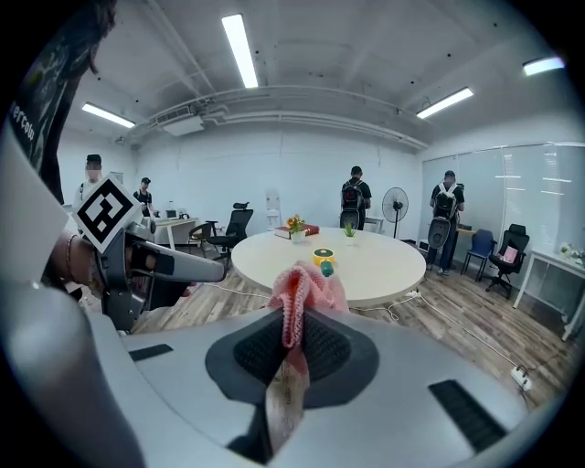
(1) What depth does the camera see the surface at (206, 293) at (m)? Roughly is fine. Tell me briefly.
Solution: The camera sees the surface at (206, 293) at a depth of 1.50m.
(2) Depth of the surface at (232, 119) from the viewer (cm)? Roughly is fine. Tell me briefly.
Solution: The surface at (232, 119) appears at a camera distance of 239cm.
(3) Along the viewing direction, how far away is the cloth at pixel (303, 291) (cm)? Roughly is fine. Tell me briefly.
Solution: Along the camera's viewing axis, the cloth at pixel (303, 291) is 10cm out.
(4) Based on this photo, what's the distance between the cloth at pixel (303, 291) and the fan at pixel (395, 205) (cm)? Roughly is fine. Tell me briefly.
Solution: The distance from the cloth at pixel (303, 291) to the fan at pixel (395, 205) is 371cm.
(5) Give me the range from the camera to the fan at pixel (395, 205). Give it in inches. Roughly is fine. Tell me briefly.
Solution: The distance from the camera to the fan at pixel (395, 205) is 111in.
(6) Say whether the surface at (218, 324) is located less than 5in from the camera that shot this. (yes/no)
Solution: yes
